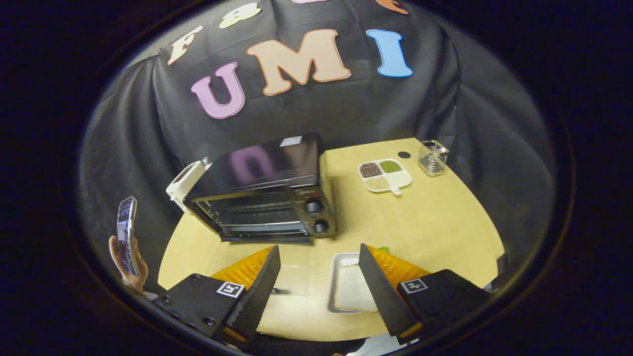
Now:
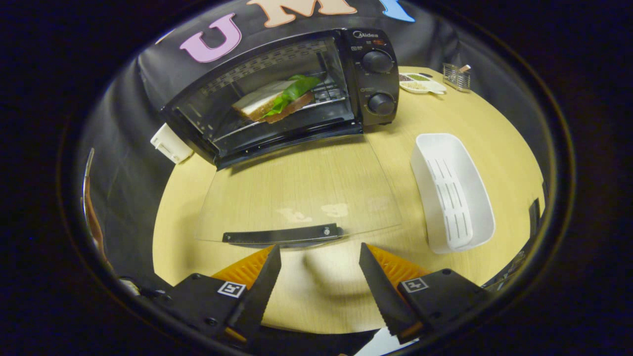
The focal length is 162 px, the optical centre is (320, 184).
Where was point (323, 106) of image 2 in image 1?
[287, 221]
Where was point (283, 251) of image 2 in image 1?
hidden
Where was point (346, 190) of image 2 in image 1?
[291, 275]
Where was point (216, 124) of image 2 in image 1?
[220, 211]
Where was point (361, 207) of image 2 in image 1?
[297, 285]
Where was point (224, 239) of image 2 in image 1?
hidden
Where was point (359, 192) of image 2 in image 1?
[298, 277]
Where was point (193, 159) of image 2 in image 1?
hidden
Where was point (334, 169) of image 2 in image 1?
[288, 260]
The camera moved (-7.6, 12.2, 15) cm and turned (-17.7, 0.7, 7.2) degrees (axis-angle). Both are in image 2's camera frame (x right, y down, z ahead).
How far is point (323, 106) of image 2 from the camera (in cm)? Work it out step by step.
Same point in image 1: (287, 221)
Lens distortion: too large to triangulate
Depth by eye ≈ 21.0 cm
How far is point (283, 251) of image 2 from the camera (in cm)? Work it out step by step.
Same point in image 1: hidden, so can't triangulate
Depth by eye ≈ 17.7 cm
